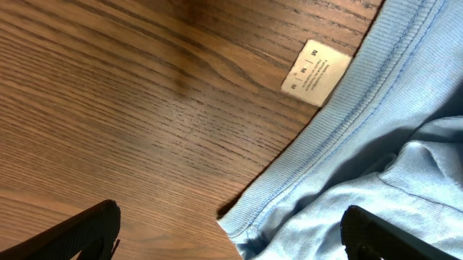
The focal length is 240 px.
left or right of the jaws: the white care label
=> Right
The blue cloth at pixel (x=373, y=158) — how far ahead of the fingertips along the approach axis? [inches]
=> 1.7 inches
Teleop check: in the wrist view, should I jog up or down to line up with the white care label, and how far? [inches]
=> Up: 2.0 inches
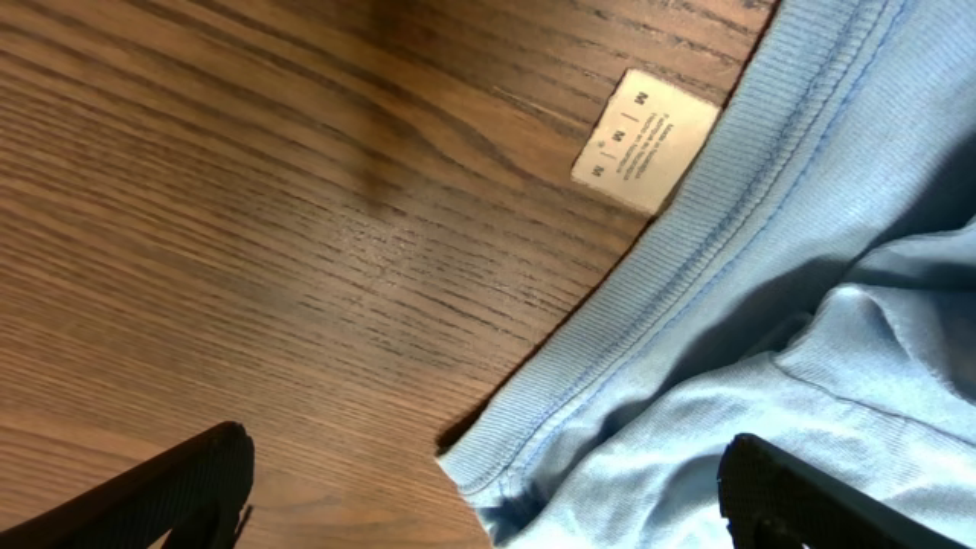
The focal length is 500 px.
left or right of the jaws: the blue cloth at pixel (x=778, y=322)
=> Right
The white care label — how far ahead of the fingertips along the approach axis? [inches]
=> 1.5 inches
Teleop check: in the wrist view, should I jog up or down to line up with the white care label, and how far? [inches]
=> Up: 2.2 inches
